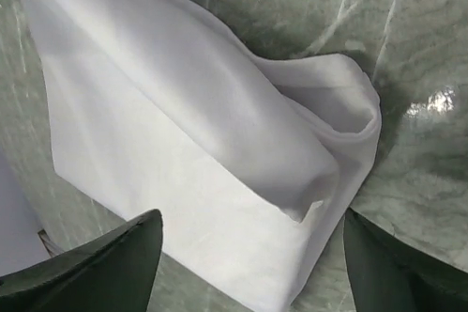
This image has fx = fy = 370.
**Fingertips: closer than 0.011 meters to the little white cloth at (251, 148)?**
no

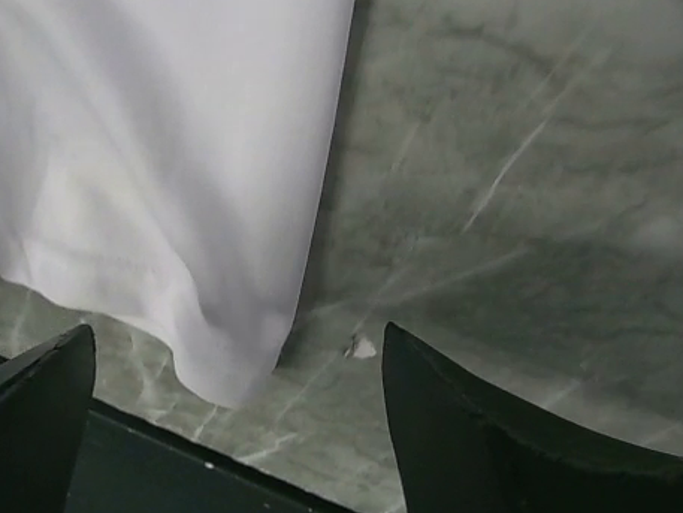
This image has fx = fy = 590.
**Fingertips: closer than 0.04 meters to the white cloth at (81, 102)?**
no

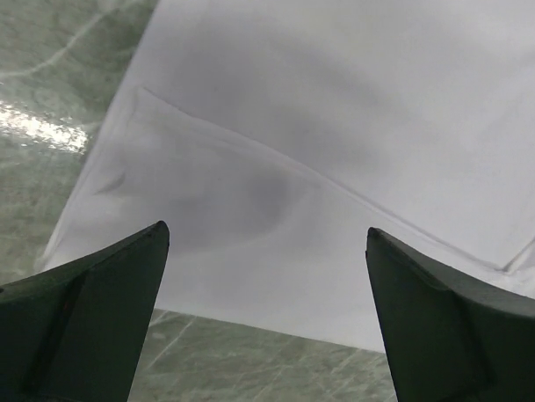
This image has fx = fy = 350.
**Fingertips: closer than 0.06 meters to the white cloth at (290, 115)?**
no

